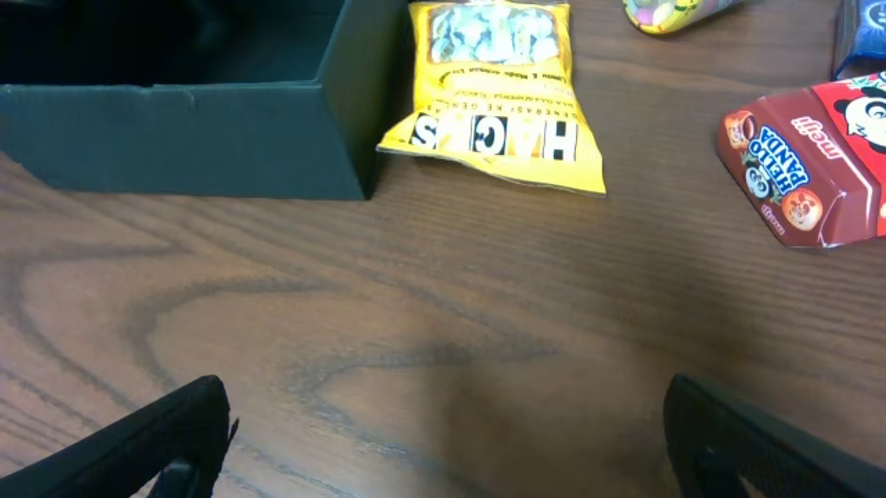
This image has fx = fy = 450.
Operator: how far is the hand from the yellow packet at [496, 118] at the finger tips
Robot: Estimated at 170 mm.
